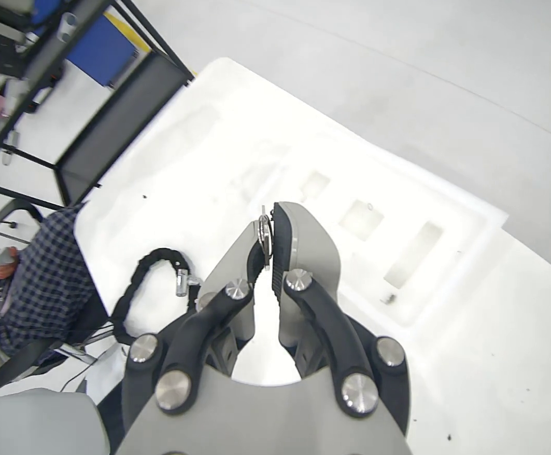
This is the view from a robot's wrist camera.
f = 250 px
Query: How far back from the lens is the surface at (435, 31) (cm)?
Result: 104.9
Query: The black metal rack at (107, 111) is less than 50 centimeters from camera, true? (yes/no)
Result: no
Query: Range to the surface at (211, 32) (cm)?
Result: 158.6
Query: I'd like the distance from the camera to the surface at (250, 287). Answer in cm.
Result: 8.8
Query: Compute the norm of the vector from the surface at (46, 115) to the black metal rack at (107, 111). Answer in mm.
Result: 1804
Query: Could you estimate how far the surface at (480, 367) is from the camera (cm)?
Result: 29.4
